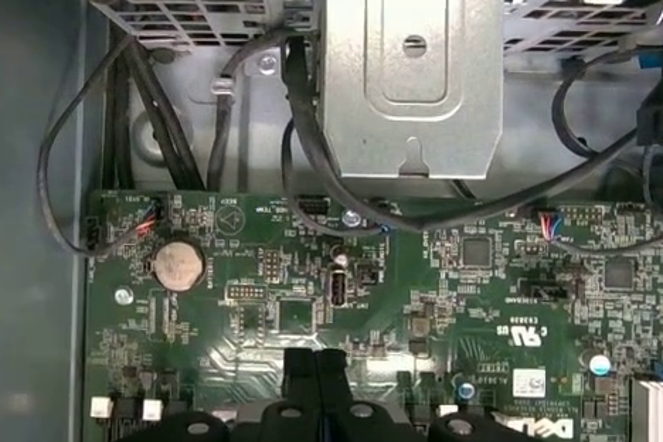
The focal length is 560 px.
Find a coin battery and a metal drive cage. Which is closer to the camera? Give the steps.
Coin battery: at (177, 261), depth: about 22.9 cm
Metal drive cage: at (418, 17), depth: about 15.2 cm
Compare the depths: 15.2 < 22.9
Closer to the camera: metal drive cage
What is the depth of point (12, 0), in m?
0.18
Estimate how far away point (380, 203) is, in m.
0.23
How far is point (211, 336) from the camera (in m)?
0.23
